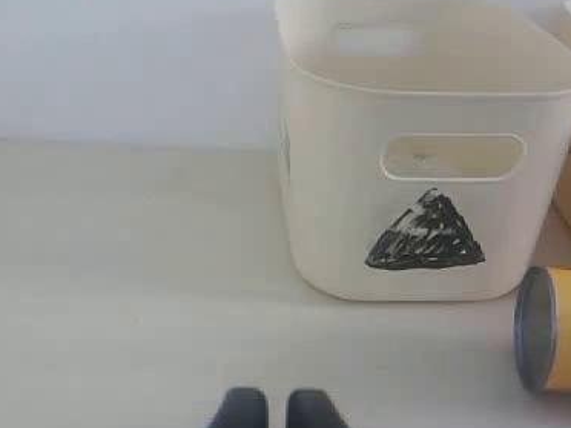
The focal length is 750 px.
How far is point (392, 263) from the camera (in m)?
0.470
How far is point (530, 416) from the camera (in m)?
0.404
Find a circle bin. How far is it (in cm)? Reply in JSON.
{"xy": [432, 106], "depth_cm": 40.3}
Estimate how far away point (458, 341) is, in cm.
45.9
